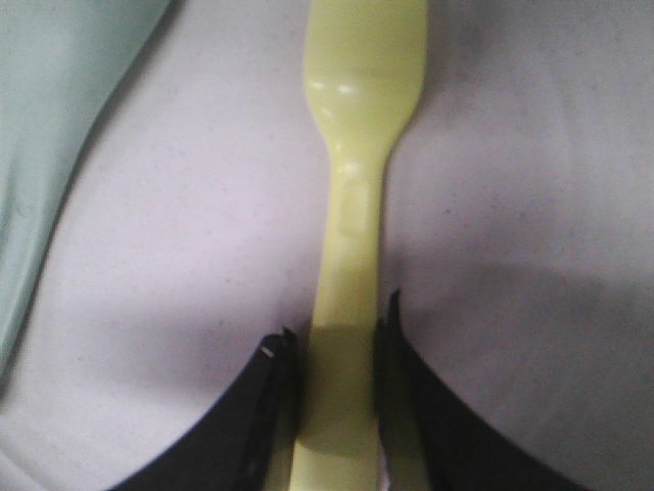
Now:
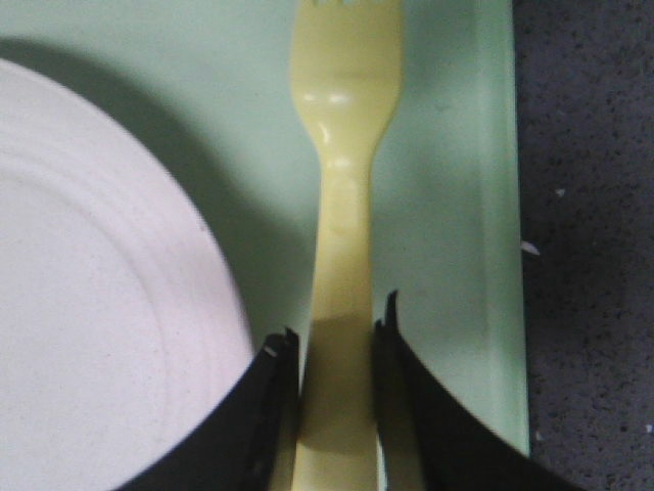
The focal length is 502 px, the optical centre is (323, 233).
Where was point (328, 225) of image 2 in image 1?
moved
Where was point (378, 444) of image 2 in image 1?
moved
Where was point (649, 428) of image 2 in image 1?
out of view
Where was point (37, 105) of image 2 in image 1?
out of view
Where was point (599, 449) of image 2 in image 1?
out of view
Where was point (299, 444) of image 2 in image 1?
moved
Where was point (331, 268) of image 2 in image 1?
moved
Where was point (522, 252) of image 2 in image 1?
out of view
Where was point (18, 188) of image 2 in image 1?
out of view
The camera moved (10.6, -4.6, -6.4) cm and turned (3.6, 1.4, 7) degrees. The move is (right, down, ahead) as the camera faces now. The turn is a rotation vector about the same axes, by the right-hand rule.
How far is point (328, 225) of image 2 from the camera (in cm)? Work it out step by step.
Match in image 1: it moved, so can't triangulate
Estimated depth ~ 11.8 cm
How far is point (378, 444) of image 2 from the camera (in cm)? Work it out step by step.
Match in image 1: it moved, so can't triangulate
Estimated depth ~ 11.2 cm
